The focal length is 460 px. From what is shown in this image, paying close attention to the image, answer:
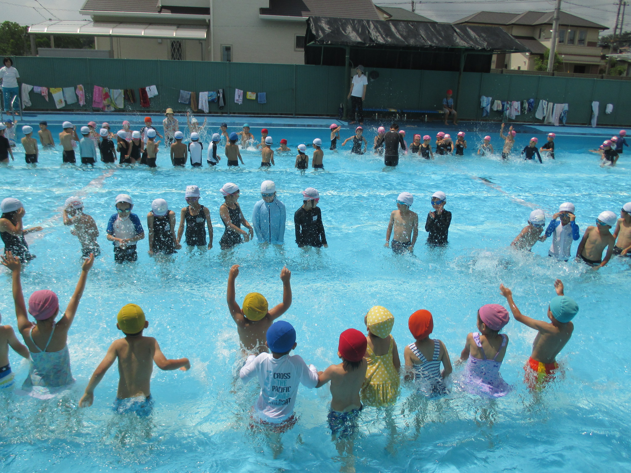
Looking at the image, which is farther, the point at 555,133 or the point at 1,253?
the point at 555,133

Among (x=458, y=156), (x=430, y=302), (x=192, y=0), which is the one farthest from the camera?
(x=192, y=0)

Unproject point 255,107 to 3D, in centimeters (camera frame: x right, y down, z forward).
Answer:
(-302, -654, 2302)

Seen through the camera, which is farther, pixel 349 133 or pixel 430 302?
pixel 349 133

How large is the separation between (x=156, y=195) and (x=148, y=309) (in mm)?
5849

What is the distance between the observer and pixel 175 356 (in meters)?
5.27

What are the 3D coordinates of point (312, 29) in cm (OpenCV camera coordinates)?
(-14, -906, 1995)

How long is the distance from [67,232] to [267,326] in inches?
255

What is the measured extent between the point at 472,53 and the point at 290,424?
24087mm

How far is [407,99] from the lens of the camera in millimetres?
24281

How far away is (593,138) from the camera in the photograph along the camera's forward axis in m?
22.5

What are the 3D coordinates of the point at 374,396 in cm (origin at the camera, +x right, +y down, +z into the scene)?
(49, 132, 376)

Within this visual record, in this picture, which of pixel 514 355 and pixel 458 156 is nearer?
pixel 514 355

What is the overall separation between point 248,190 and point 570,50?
58.8m

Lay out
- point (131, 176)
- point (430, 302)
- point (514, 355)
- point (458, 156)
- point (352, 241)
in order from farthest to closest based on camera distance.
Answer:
point (458, 156) > point (131, 176) > point (352, 241) > point (430, 302) > point (514, 355)

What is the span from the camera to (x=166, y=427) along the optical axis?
4.09m

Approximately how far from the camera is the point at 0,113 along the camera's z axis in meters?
18.6

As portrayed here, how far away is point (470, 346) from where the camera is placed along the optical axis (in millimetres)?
4078

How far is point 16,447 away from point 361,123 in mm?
19861

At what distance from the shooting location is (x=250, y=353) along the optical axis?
409 cm

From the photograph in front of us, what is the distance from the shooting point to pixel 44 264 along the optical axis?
7.27m

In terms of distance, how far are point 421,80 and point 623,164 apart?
10.5 m

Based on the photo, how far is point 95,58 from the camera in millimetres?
20969
